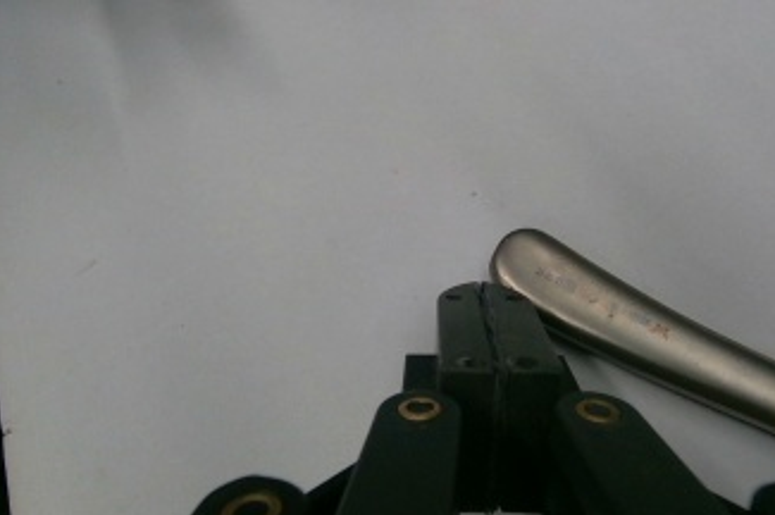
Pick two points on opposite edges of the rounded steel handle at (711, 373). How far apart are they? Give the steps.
Physical span ≈ 1.3 cm
Endpoints: (697, 401), (729, 340)
Span in the image = sqrt((729 - 697)^2 + (401 - 340)^2) = 69 px
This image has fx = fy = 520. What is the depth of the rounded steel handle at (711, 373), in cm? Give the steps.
Depth = focal length * physical span / span in the image = 520 * 1.3 / 69 = 9.8 cm
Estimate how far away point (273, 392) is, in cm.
11.7
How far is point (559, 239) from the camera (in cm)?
11.6
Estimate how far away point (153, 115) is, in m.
0.159
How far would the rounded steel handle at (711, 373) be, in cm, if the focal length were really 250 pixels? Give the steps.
Depth = focal length * physical span / span in the image = 250 * 1.3 / 69 = 4.7 cm
